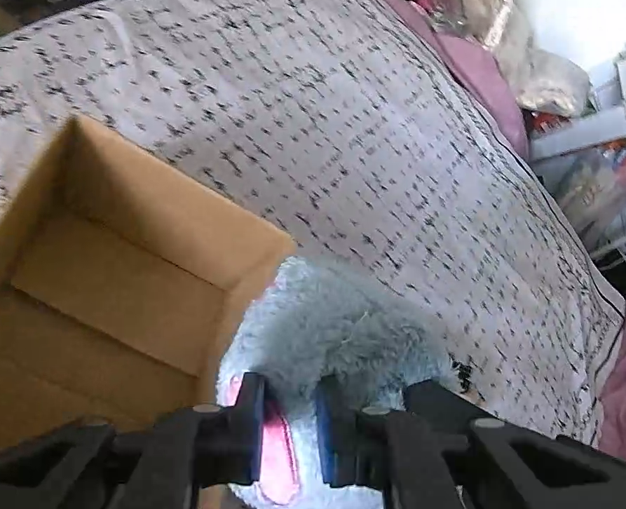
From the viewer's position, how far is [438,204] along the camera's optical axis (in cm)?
59.2

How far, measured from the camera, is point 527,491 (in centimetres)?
6.8

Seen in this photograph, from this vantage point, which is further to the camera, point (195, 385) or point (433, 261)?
point (433, 261)

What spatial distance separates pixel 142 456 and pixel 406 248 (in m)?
0.458

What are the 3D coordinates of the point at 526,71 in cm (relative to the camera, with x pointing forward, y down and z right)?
(90.8, -35.4, 41.4)

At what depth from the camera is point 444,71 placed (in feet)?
2.361

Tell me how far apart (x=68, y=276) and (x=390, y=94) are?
458mm

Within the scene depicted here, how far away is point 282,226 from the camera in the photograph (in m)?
0.446

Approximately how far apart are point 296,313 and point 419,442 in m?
0.070

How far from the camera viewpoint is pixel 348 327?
0.152 metres

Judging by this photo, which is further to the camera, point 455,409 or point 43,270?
point 43,270

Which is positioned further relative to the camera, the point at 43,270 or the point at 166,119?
the point at 166,119

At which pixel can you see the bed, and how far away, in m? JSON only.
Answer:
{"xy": [369, 90], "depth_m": 0.606}

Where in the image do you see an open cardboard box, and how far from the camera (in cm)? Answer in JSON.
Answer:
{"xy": [102, 300], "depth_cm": 32.0}

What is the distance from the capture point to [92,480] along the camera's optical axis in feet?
0.241

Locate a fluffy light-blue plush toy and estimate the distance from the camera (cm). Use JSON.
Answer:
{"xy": [334, 328], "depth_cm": 15.1}

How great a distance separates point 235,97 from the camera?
0.474m

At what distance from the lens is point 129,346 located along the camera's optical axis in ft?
1.046

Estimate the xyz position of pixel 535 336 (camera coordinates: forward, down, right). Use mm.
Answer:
(593, 98, 272)

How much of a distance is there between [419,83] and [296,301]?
59.7 cm
